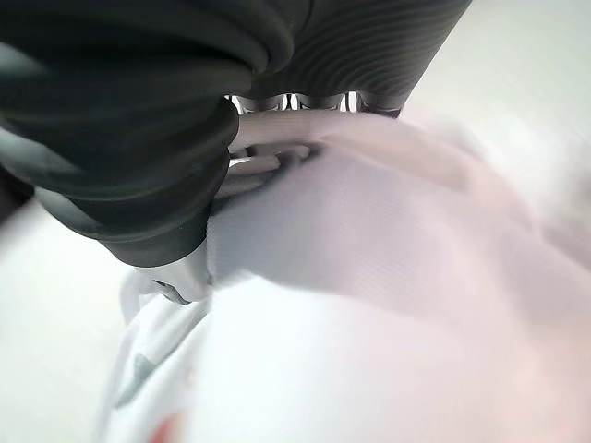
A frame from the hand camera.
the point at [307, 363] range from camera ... 103 millimeters
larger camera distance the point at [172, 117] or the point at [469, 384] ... the point at [469, 384]
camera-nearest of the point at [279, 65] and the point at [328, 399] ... the point at [279, 65]
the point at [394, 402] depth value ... 104 millimeters
